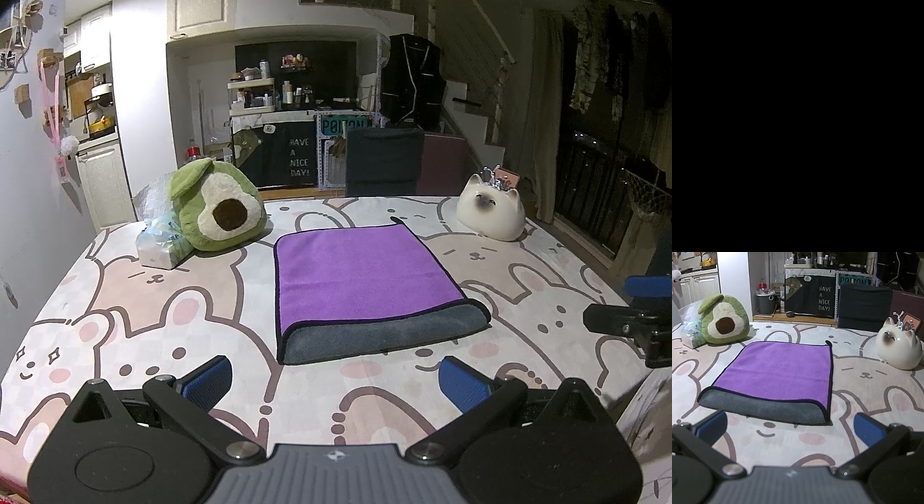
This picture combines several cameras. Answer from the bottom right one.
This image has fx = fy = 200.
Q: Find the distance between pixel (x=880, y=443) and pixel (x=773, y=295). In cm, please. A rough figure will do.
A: 252 cm
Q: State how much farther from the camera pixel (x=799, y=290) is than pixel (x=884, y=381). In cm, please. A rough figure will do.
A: 169 cm
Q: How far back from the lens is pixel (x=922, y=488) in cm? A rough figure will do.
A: 4 cm
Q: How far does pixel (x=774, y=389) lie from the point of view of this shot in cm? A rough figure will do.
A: 47 cm
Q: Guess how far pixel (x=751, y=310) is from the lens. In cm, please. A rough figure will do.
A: 235 cm
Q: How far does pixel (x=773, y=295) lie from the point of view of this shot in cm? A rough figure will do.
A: 233 cm
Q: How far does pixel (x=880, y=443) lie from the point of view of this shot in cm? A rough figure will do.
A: 7 cm
